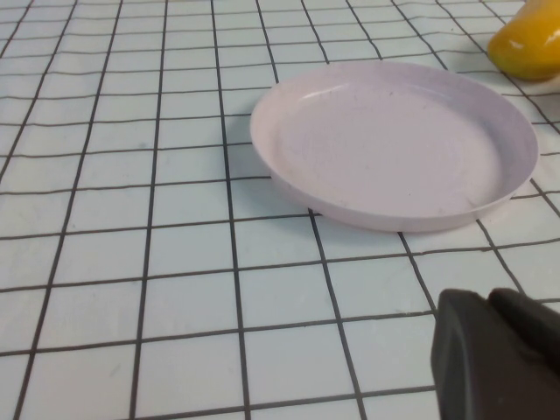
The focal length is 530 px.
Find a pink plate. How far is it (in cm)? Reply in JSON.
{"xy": [394, 145], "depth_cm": 35.7}
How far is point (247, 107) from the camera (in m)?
0.401
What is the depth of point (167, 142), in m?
0.368
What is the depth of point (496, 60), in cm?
42.4
